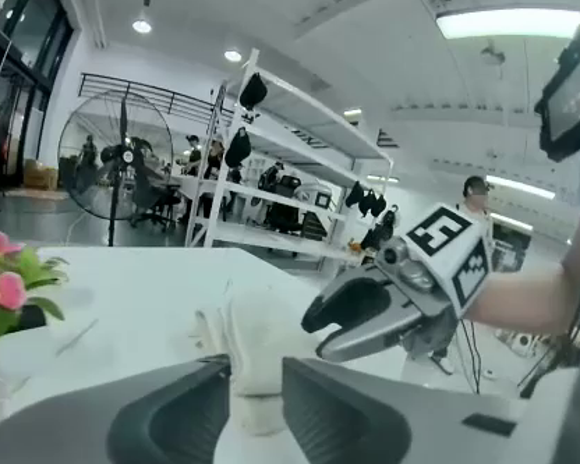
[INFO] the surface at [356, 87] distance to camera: 2.6 m
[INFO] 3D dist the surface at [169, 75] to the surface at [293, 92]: 6.3 m
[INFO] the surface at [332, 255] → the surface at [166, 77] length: 7.1 m
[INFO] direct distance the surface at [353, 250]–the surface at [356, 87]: 2.2 m
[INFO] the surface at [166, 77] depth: 5.1 m
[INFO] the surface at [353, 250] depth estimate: 2.9 m
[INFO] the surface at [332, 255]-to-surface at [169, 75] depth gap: 2.8 m
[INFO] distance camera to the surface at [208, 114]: 6.2 m
